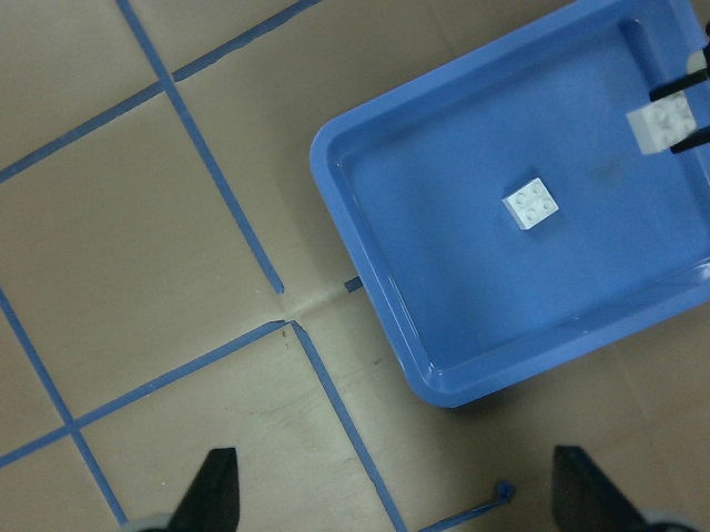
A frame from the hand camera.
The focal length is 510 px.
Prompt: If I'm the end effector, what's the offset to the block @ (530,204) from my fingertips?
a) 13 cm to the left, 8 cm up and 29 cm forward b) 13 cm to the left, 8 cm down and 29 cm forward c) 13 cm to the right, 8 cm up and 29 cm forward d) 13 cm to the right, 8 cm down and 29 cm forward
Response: c

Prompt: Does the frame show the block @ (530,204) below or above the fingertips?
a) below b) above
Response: b

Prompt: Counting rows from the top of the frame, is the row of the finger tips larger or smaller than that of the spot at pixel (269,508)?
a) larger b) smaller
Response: b

